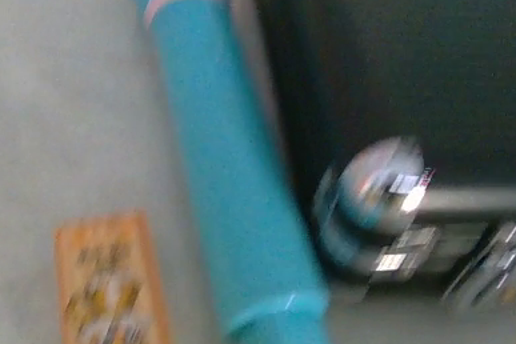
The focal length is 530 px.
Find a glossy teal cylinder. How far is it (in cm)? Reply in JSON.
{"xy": [227, 194], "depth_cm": 16.0}
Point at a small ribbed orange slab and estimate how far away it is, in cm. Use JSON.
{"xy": [114, 323], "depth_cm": 14.4}
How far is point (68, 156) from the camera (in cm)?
19.7
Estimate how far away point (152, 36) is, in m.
0.22
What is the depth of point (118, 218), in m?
0.17
